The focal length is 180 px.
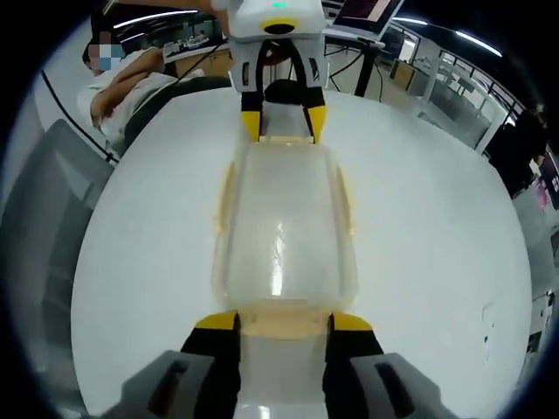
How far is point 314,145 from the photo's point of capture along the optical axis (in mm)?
199

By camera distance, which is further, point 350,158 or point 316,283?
point 350,158

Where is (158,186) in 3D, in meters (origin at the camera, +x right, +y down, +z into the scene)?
(-0.146, -0.043, 0.184)

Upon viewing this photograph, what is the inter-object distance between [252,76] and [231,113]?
0.404ft

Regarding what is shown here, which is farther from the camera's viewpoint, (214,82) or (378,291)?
(214,82)

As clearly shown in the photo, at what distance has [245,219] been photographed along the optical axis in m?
0.15

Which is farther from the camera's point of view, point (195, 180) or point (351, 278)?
point (195, 180)

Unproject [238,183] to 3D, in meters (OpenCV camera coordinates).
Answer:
(-0.039, -0.036, 0.167)

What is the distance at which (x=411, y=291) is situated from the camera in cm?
13.2

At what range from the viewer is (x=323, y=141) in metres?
0.22

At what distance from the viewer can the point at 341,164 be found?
0.20m

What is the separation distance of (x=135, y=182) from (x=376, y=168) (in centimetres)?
31.8

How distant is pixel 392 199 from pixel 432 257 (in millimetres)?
82

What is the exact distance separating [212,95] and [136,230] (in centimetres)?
30.6

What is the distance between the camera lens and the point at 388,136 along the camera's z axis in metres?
0.24

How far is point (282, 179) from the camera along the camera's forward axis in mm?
168

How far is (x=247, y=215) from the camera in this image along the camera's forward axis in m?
0.15
